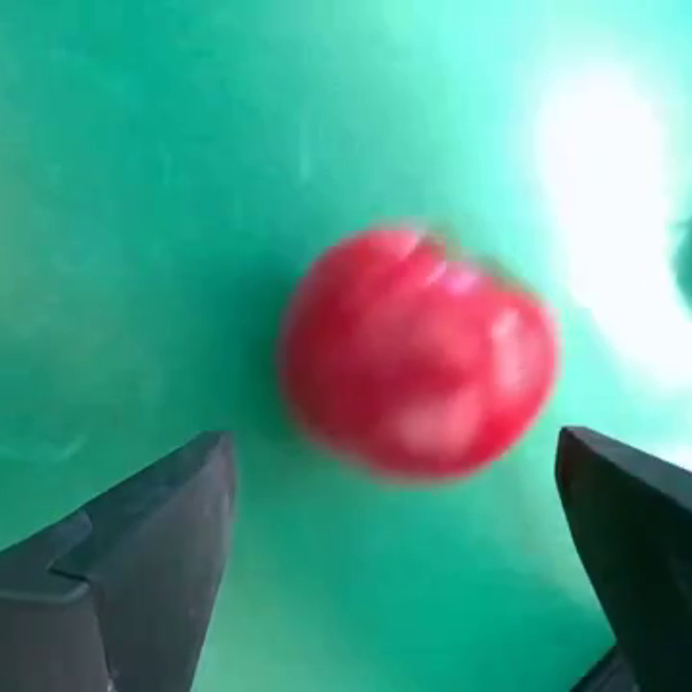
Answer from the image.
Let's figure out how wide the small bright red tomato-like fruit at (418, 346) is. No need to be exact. Around 7cm.
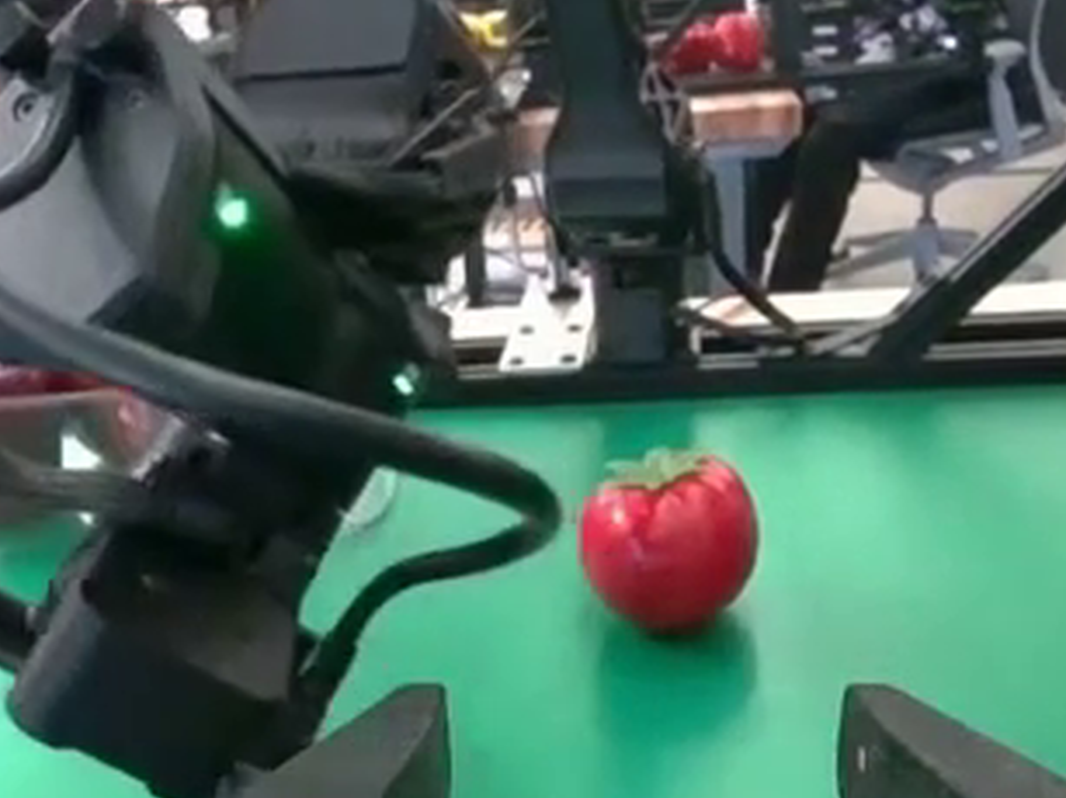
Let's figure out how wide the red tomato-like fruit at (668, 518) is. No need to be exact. Around 7cm.
